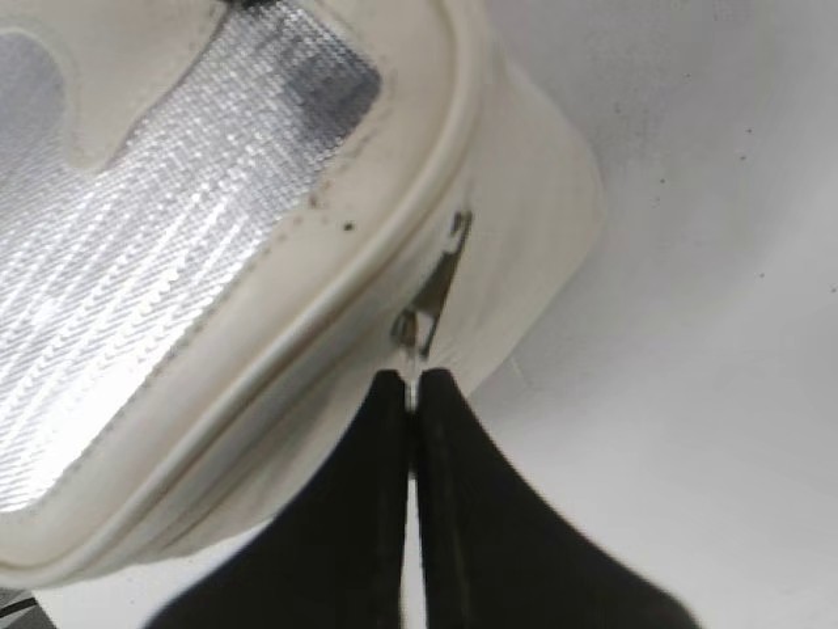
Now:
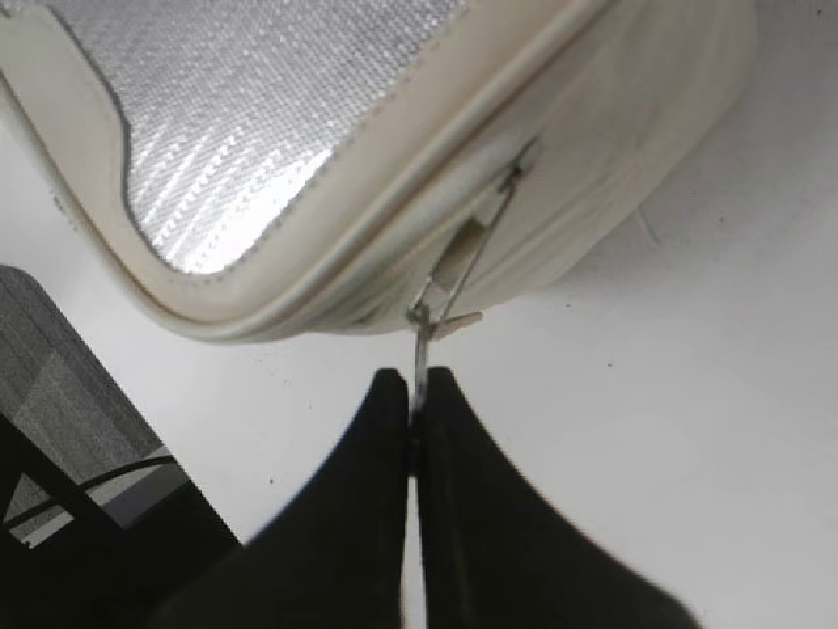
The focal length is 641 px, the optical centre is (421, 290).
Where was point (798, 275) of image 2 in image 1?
[658, 431]
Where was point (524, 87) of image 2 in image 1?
[297, 350]
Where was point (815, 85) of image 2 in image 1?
[660, 248]
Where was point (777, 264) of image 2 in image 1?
[638, 418]
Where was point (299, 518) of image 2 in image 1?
on the gripper
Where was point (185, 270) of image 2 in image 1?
out of view
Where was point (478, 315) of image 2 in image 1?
hidden
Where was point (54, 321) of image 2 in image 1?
out of view
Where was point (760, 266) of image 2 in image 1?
[622, 420]
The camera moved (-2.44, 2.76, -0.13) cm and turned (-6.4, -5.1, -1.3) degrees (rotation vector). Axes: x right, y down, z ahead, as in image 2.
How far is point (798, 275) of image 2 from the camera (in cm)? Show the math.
Same point in image 1: (658, 431)
Lens distortion: small
Corrected for the turn = (658, 431) rotated by (6.4, 5.1, 1.3) degrees = (717, 367)
Disparity in y = 367 − 275 = 92 px
Pixels from centre = 367 − 290 = 77 px
Depth = (focal length × move down − pixels from centre × move ahead) ÷ disparity = (641 × 2.76 − 77 × (-0.13)) ÷ 92 = (1769.16 − (-10.01)) ÷ 92 = 1779.17 ÷ 92 = 19.3 cm
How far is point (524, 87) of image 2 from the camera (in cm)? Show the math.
Same point in image 1: (297, 350)
Lens distortion: small
Corrected for the turn = (297, 350) rotated by (6.4, 5.1, 1.3) degrees = (355, 276)
Disparity in y = 276 − 87 = 189 px
Pixels from centre = 276 − 290 = -14 px
Depth = (focal length × move down − pixels from centre × move ahead) ÷ disparity = (641 × 2.76 − (-14) × (-0.13)) ÷ 189 = (1769.16 − 1.82) ÷ 189 = 1767.34 ÷ 189 = 9.4 cm
